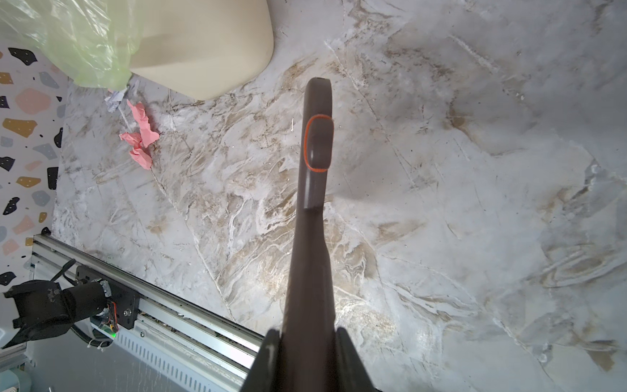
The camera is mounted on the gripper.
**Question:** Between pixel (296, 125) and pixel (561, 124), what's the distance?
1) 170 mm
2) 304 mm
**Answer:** 2

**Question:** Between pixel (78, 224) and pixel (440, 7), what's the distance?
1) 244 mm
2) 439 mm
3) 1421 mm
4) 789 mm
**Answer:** 4

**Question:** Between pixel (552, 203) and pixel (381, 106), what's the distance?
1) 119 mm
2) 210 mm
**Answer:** 2

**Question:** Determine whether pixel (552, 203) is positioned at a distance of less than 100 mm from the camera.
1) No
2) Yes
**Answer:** 1

